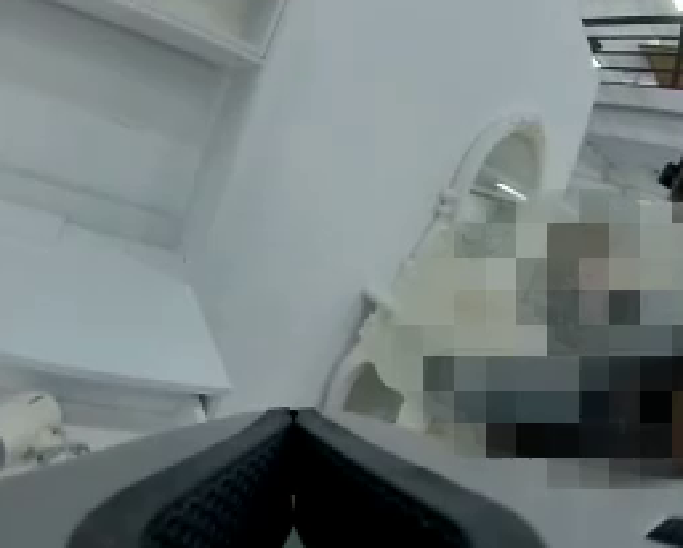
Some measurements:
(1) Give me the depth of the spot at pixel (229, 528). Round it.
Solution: Approximately 8 centimetres
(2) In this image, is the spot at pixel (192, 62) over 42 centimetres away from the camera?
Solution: Yes
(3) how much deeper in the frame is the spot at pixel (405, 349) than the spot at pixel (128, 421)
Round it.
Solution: Approximately 70 centimetres
